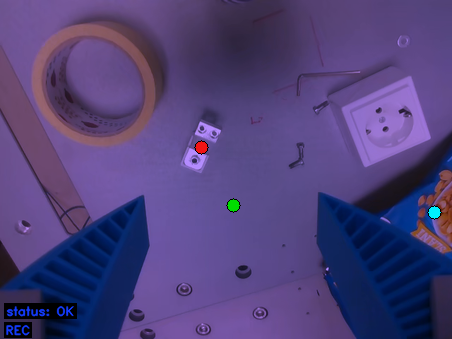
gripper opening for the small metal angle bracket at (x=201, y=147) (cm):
1.9
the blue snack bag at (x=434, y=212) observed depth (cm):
40.3
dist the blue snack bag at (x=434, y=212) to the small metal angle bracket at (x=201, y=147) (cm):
22.6
